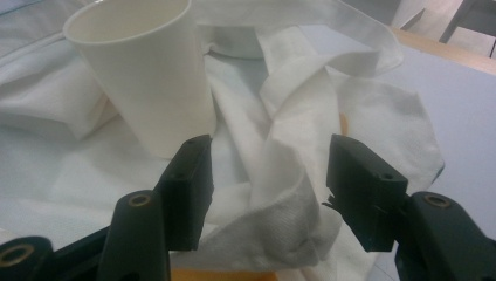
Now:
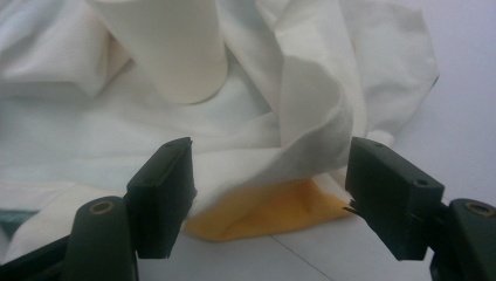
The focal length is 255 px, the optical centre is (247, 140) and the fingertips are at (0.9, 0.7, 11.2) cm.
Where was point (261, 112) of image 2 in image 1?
[239, 181]
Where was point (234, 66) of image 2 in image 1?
[223, 128]
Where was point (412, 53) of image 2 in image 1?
[409, 137]
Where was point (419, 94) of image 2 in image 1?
[418, 184]
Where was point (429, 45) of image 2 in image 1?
[429, 130]
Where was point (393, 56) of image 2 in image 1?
[388, 139]
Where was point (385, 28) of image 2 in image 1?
[379, 108]
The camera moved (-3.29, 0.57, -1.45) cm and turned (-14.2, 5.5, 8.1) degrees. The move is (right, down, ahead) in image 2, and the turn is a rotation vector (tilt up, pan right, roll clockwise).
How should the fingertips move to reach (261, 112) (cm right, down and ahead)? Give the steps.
Same point in image 1: (239, 181)
Lens distortion: small
With the camera's turn undone = (239, 181) rotated by (14.2, -5.5, -8.1) degrees = (216, 120)
Parallax in x = 216 − 261 = -45 px
Pixels from centre = 216 − 247 = -31 px
Depth = (focal length × move right − pixels from centre × move ahead) ÷ parallax = (255 × (-3.29) − (-31) × (-1.45)) ÷ (-45) = (-838.95 − 44.95) ÷ (-45) = -883.9 ÷ (-45) = 19.6 cm
Right of the camera = (x − centre x) × depth ÷ focal length = (261 − 247) × 19.6 ÷ 255 = 1.1 cm
Down from the camera = (y − centre y) × depth ÷ focal length = (112 − 140) × 19.6 ÷ 255 = -2.2 cm
From the fingertips = (right, down, depth) − fingertips = (1.1, -2.2, 19.6) − (0.9, 0.7, 11.2) = (0.2, -2.9, 8.4) cm
Between the fingers? no
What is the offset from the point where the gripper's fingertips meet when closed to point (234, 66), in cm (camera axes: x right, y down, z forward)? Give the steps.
Same point in image 1: (223, 128)
Lens distortion: small
With the camera's turn undone = (223, 128) rotated by (14.2, -5.5, -8.1) degrees = (190, 68)
Parallax in x = 190 − 234 = -44 px
Pixels from centre = 190 − 247 = -57 px
Depth = (focal length × move right − pixels from centre × move ahead) ÷ parallax = (255 × (-3.29) − (-57) × (-1.45)) ÷ (-44) = (-838.95 − 82.65) ÷ (-44) = -921.6 ÷ (-44) = 20.9 cm
Right of the camera = (x − centre x) × depth ÷ focal length = (234 − 247) × 20.9 ÷ 255 = -1.1 cm
Down from the camera = (y − centre y) × depth ÷ focal length = (66 − 140) × 20.9 ÷ 255 = -6.1 cm
From the fingertips = (right, down, depth) − fingertips = (-1.1, -6.1, 20.9) − (0.9, 0.7, 11.2) = (-2.0, -6.8, 9.7) cm
Between the fingers? no
